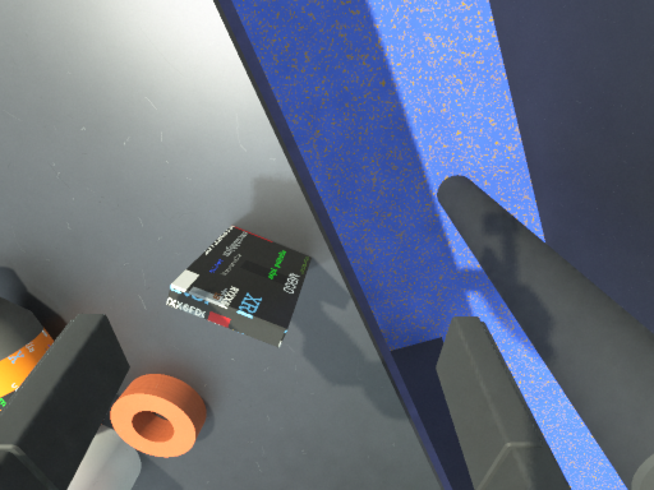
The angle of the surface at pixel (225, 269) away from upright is 0°.
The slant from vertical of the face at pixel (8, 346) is 21°.
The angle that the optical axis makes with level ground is 66°.
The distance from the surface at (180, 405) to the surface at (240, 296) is 0.148 m.
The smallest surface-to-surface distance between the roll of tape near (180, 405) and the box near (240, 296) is 0.125 m.
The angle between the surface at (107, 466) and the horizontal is 87°.
